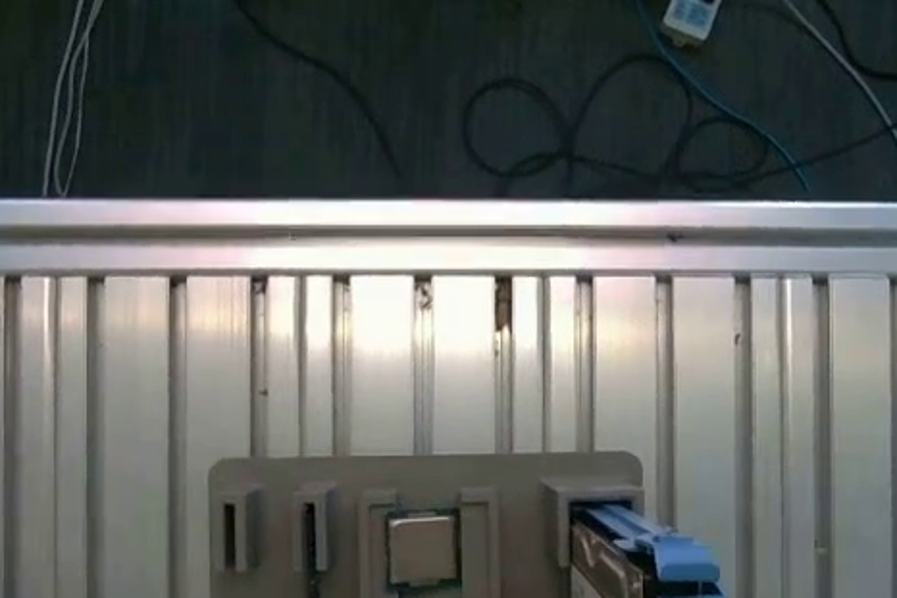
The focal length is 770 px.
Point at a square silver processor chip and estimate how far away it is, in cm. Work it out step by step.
Position in the image: (420, 537)
Edges: (420, 513), (424, 584)
Size in the image = sqrt((424 - 420)^2 + (584 - 513)^2) = 71 px
Physical size ≈ 3.3 cm
Depth = focal length * physical size / size in the image = 770 * 3.3 / 71 = 35.8 cm
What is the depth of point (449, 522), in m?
0.359
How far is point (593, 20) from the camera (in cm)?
122.5
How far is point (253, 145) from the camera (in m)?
1.203
